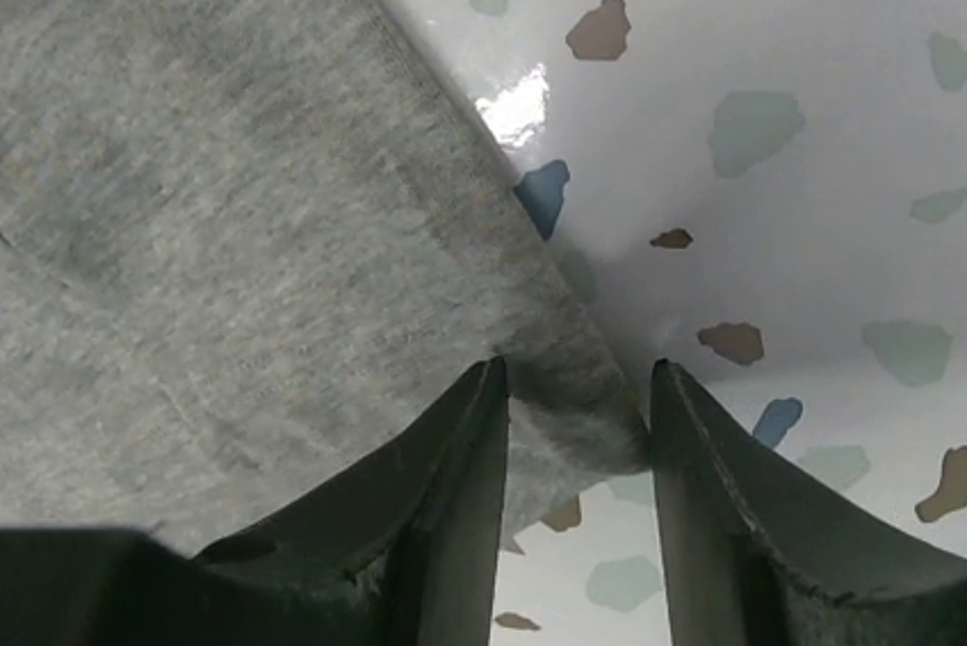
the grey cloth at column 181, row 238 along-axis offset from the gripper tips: 21 millimeters
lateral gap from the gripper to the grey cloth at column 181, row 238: 68 millimeters to the left
